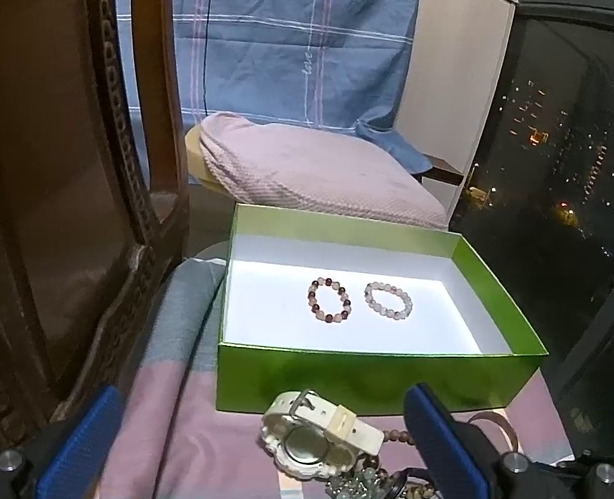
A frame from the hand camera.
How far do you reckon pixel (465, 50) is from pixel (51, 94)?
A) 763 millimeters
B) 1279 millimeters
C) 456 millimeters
B
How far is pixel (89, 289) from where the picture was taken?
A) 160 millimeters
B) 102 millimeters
A
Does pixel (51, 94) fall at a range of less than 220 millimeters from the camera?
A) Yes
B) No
A
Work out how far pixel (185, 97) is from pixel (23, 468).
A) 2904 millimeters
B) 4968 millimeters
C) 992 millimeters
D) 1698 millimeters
C
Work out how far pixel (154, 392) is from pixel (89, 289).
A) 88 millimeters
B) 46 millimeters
A
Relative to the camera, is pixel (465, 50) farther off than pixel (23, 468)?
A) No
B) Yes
B
